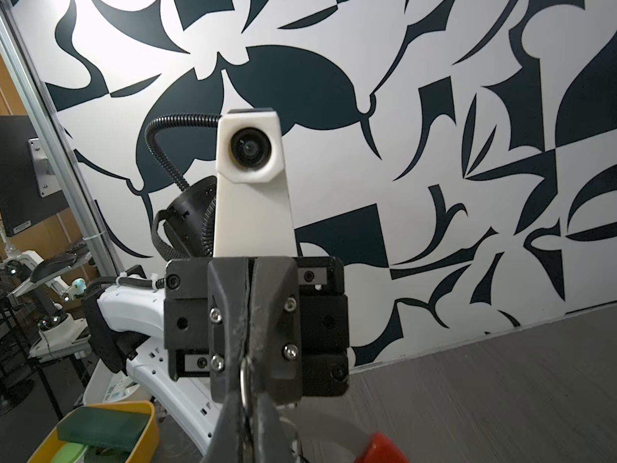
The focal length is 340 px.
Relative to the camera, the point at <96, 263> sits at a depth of 61.3 centimetres.
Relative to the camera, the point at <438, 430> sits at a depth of 57.5 centimetres.
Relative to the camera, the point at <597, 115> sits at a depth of 69.1 centimetres.
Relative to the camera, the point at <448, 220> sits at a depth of 71.9 centimetres.
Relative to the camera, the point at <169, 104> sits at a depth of 56.9 centimetres.
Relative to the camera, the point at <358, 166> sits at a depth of 65.9 centimetres.
